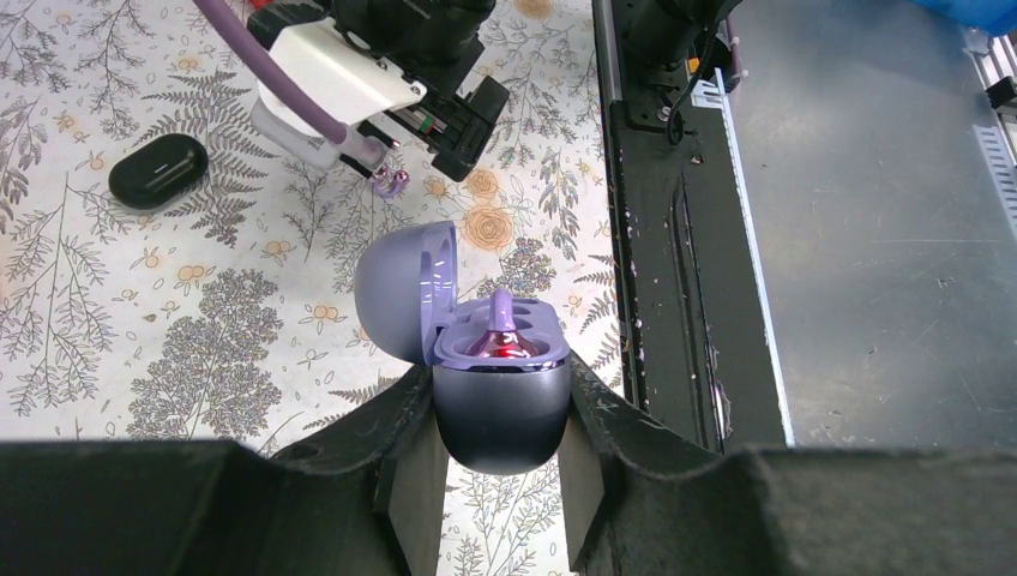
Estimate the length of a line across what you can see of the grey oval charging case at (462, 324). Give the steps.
Physical span ≈ 5.4 cm
Opposite edges: (398, 230), (552, 455)
Span in the image = √((552 − 398)² + (455 − 230)²) = 273 px
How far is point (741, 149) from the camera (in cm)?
51.2
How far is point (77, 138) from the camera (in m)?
0.374
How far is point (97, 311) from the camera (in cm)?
34.0
